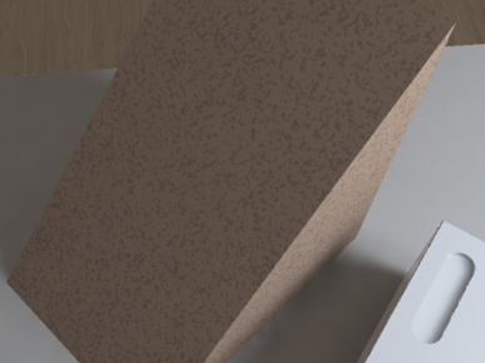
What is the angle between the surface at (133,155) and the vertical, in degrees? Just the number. 43
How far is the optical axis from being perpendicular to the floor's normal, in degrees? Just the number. 59
